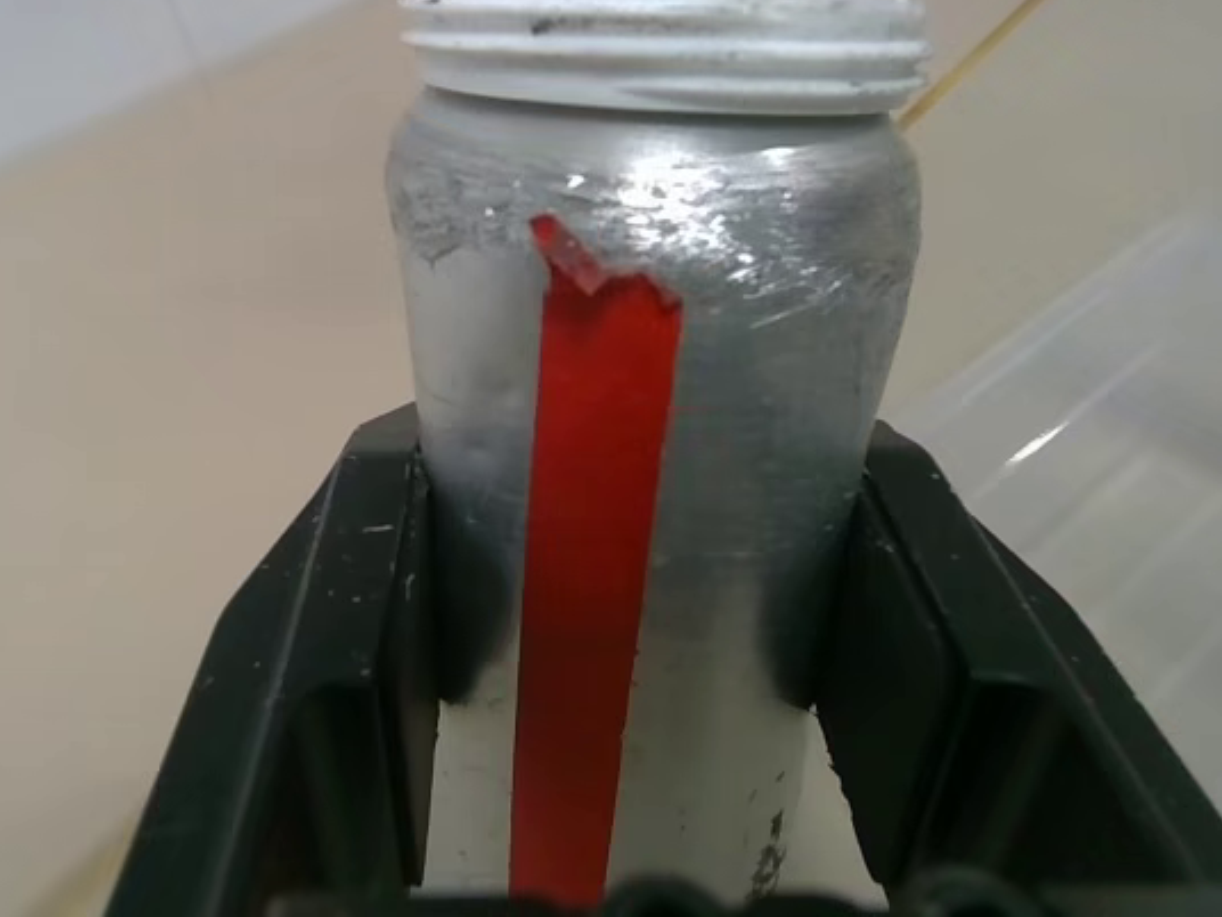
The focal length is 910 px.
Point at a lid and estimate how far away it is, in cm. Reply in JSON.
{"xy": [639, 39], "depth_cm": 5.9}
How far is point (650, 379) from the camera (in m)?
0.061
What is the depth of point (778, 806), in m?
0.087
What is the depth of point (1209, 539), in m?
0.155
